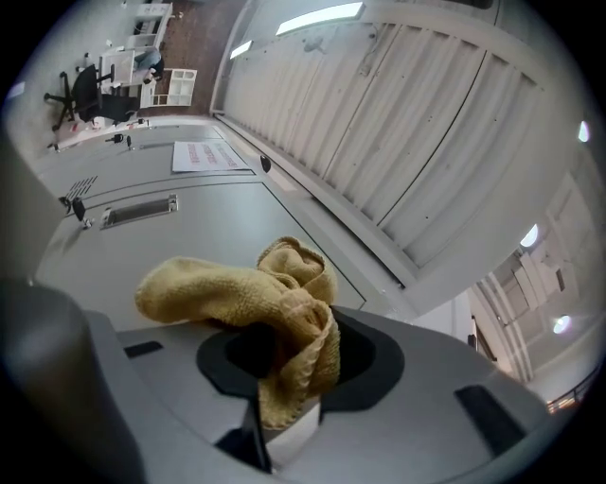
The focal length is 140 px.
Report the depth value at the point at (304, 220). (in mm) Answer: 217 millimetres
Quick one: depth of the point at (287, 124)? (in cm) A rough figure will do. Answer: 157 centimetres
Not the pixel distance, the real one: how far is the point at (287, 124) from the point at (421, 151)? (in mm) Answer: 1585 millimetres
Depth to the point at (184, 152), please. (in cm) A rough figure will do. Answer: 24 centimetres
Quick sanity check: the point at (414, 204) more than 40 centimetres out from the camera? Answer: yep
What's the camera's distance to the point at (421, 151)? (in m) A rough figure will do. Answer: 0.75 metres
